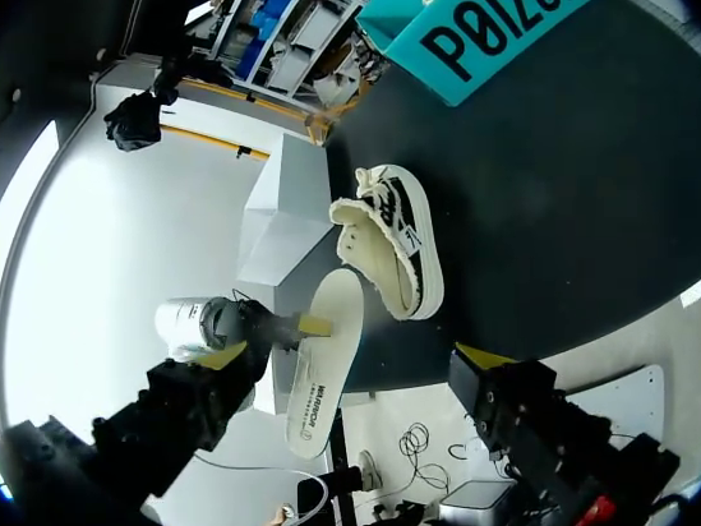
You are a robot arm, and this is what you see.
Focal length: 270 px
| point 278,129 camera distance | 221.8 cm |
| point 222,273 vs point 501,443 farther | point 222,273 |
| distant one of point 456,98, point 314,418 | point 456,98 |
